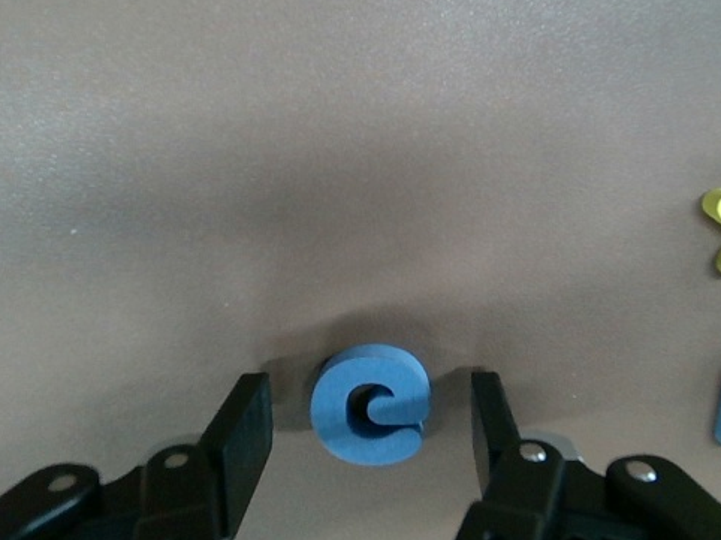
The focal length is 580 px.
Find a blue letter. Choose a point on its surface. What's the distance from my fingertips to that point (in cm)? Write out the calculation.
Where the fingertips would meet: pixel (368, 400), depth ≈ 16.4 cm
Blue letter: pixel (371, 392), depth ≈ 15.6 cm
Forward = object depth − fingertip depth = 15.6 − 16.4 = -0.8 cm
Right of the fingertips ≈ 0.1 cm
Down from the fingertips ≈ -0.5 cm
Straight-line distance = √(forward² + right² + down²) = √((-0.8)² + 0.1² + (-0.5)²) = 0.9 cm
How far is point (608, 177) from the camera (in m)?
0.150
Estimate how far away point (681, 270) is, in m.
0.155
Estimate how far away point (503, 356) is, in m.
0.158
